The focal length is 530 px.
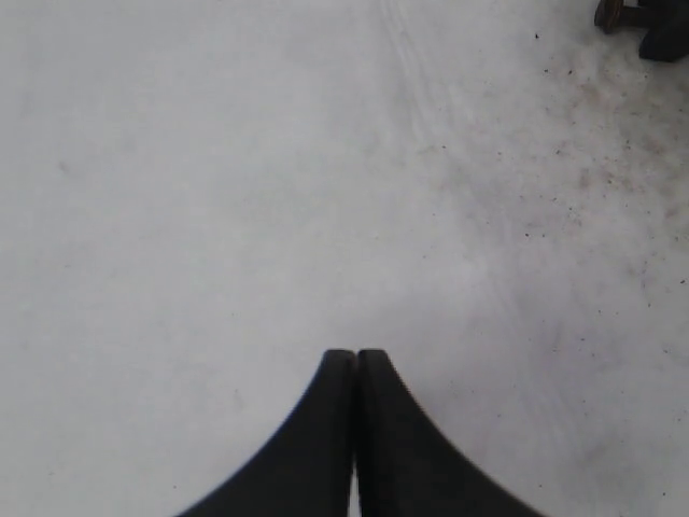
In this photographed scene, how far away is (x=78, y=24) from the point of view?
348mm

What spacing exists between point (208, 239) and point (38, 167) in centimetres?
12.0

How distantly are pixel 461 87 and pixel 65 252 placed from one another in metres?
0.24

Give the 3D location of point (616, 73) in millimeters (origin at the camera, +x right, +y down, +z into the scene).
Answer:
(144, -86, 285)

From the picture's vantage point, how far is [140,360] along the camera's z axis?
0.27m

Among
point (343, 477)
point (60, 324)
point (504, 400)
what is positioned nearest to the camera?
point (343, 477)

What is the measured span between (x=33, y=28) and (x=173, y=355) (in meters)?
0.24

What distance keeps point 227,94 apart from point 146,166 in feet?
0.21

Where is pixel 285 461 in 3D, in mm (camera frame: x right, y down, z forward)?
(-8, 31, 72)

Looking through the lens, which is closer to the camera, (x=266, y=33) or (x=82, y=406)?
(x=82, y=406)

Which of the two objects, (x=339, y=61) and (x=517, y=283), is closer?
(x=517, y=283)

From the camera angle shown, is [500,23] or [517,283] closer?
[517,283]

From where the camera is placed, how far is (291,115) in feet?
1.00

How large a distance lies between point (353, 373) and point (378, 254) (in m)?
0.17

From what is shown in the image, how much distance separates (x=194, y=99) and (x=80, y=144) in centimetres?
7.3

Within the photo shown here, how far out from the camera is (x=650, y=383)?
9.38 inches

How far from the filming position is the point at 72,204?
307 millimetres

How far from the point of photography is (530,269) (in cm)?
26.0

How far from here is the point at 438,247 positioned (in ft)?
0.88

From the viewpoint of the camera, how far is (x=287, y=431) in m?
0.08

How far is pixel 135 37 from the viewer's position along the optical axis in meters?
0.34

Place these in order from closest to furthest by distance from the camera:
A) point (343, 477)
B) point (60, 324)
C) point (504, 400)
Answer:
1. point (343, 477)
2. point (504, 400)
3. point (60, 324)

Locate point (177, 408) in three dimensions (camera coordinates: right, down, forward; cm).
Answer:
(-8.3, 8.6, 26.4)
